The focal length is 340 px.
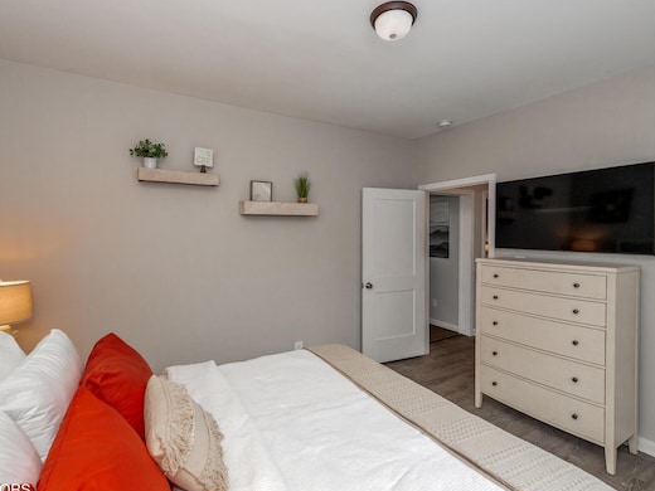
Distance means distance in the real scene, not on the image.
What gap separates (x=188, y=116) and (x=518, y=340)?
125 inches

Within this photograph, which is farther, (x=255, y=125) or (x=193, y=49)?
(x=255, y=125)

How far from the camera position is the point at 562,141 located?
275cm

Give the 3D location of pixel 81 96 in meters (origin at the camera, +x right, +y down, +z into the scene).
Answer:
(-1.79, -1.08, 2.43)

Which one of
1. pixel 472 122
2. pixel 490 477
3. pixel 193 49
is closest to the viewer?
pixel 490 477

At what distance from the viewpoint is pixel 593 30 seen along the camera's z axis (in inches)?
76.3

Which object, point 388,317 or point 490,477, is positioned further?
point 388,317

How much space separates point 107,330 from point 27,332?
0.47 meters

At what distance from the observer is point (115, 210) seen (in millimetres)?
2564

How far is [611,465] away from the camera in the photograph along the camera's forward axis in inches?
82.7

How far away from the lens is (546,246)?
2.78m

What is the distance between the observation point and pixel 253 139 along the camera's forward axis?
312 cm

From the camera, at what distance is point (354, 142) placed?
3692mm

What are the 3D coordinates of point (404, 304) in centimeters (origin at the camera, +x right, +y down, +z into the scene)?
(88, 67, 389)

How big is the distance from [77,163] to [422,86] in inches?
104

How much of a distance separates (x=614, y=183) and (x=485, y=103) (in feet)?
3.84

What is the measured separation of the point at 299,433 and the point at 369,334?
234 cm

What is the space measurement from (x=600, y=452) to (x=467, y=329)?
2.61 m

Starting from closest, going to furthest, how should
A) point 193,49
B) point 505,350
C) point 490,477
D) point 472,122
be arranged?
point 490,477 < point 193,49 < point 505,350 < point 472,122

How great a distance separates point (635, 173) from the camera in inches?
89.3

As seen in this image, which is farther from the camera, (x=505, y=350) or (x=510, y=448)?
(x=505, y=350)

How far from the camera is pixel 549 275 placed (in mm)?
2412

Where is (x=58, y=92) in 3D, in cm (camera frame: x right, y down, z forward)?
(-190, -108, 236)
